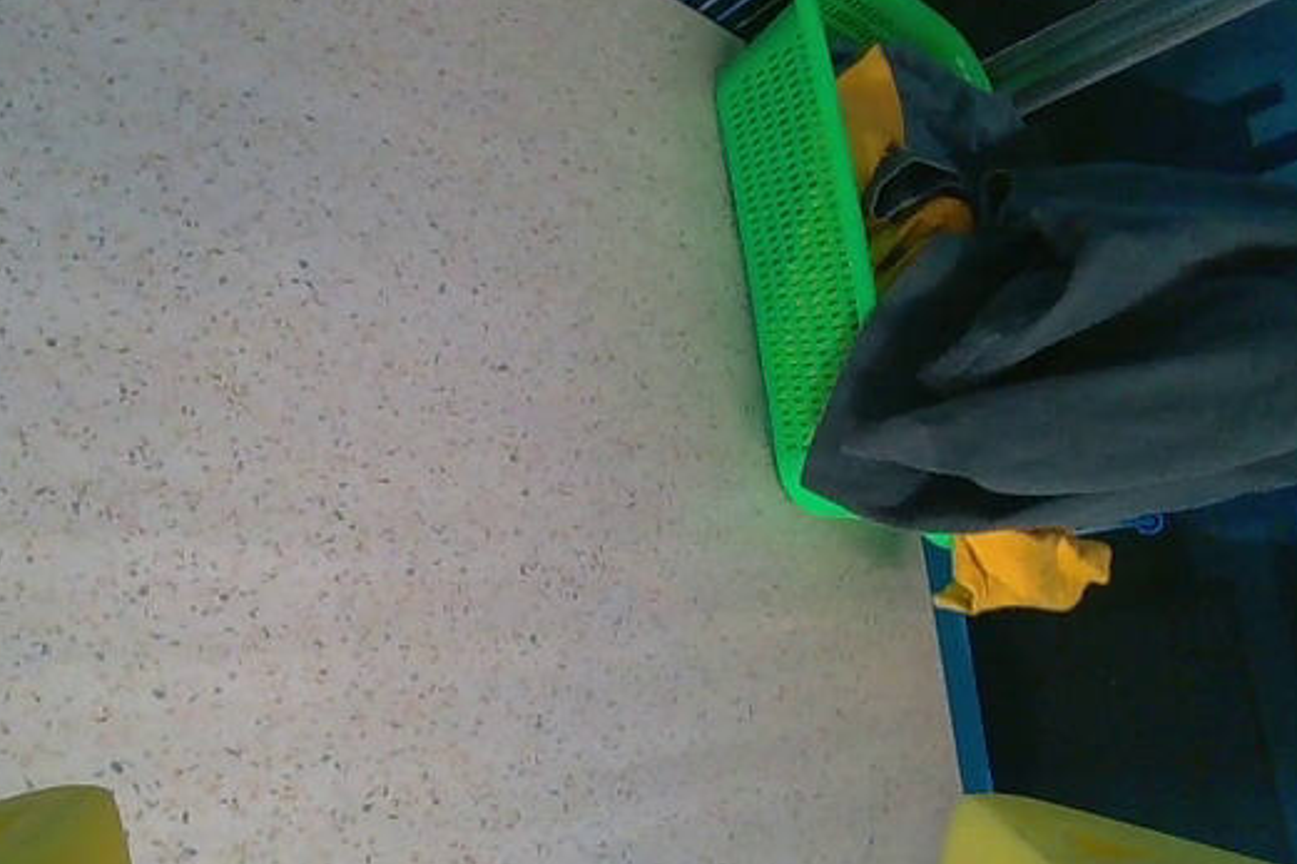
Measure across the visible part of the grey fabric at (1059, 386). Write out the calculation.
Actual size: about 18.2 cm
Endpoints: (1059, 170), (1059, 526)
Apparent size = 526 - 170 = 356 px
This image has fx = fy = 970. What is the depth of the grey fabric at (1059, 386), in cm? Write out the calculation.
Depth = focal length * actual size / apparent size = 970 * 18.2 / 356 = 49.6 cm
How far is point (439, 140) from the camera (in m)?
0.47
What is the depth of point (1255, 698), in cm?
60.6
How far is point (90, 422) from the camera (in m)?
0.33
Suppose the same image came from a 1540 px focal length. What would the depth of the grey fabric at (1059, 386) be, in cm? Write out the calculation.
Depth = focal length * actual size / apparent size = 1540 * 18.2 / 356 = 78.7 cm
